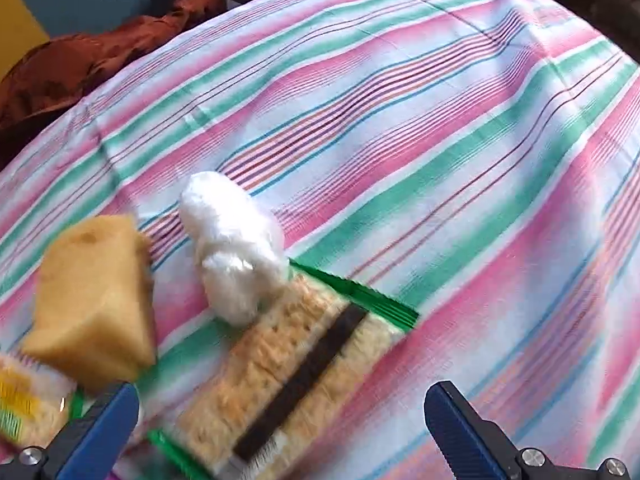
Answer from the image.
Prompt: Looking at the picture, what's the actual width of the plastic bag at [240, 260]?
Response: approx. 3.9 centimetres

Prompt: Let me know the depth of the plastic bag at [240, 260].
Response: approx. 14.1 centimetres

